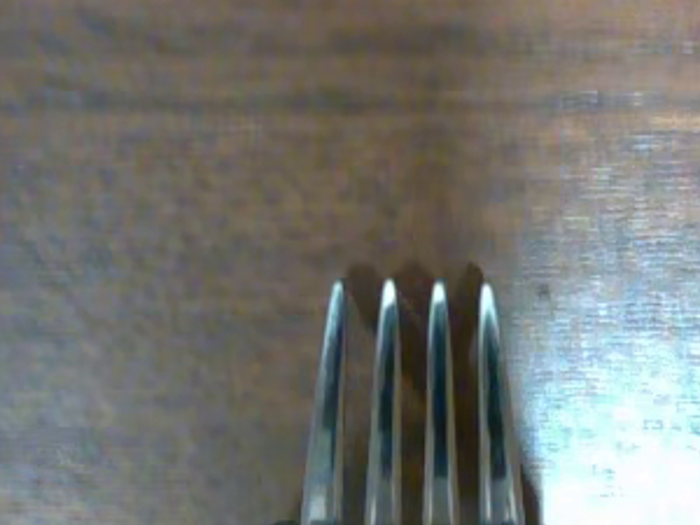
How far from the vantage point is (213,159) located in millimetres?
85

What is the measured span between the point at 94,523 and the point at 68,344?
24 mm

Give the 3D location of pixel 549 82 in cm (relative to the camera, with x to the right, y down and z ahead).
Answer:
(2.2, -1.9, 8.0)

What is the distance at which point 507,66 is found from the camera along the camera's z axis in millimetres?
80

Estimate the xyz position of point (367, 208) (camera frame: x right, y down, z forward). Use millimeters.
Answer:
(2, -6, 85)

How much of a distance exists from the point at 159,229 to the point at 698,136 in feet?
0.199

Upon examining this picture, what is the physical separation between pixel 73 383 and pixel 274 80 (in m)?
0.043

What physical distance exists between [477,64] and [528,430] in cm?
4.4

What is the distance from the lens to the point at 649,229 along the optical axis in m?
0.084

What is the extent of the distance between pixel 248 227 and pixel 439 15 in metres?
0.031

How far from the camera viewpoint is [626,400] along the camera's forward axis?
3.52 inches

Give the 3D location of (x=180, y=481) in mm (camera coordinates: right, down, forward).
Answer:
(-21, 27, 95)

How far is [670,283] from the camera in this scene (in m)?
0.085

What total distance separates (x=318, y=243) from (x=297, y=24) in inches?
0.93

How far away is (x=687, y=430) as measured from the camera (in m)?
0.090

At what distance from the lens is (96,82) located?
83 millimetres

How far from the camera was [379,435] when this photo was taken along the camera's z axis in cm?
8.9

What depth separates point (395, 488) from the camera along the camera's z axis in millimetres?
87
